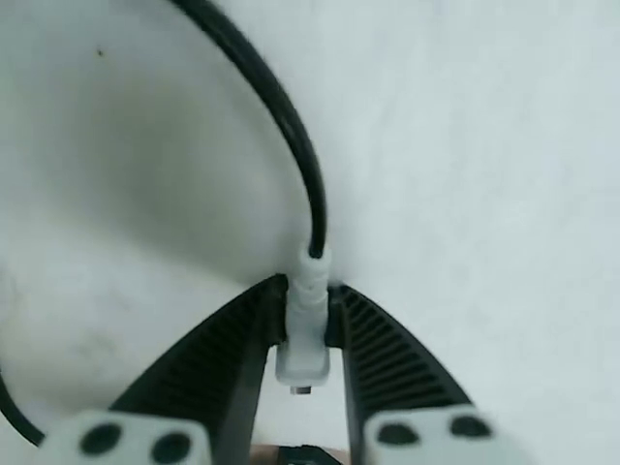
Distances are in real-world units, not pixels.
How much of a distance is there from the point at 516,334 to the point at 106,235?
12.4cm

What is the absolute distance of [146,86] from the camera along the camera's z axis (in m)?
0.094

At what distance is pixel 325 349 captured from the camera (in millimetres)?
127

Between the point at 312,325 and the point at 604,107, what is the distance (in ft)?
0.279

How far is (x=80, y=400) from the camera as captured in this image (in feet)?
0.594

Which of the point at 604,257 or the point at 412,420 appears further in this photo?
the point at 604,257

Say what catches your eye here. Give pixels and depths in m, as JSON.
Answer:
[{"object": "white plug", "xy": [302, 335], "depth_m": 0.124}]

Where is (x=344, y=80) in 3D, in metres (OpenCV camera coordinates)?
(0.008, -0.029, 0.089)

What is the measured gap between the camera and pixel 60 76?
9.5cm

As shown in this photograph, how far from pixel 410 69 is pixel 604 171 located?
1.97 inches

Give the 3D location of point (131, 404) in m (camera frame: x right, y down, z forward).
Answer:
(-0.033, 0.034, 0.084)

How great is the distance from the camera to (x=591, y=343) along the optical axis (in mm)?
134

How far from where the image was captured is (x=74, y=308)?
14.5 cm

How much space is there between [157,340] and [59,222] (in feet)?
0.174

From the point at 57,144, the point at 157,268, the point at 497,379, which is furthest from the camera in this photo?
the point at 497,379

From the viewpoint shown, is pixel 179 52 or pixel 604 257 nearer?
pixel 179 52

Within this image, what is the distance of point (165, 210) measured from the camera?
0.375 feet

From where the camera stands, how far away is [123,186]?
111 mm
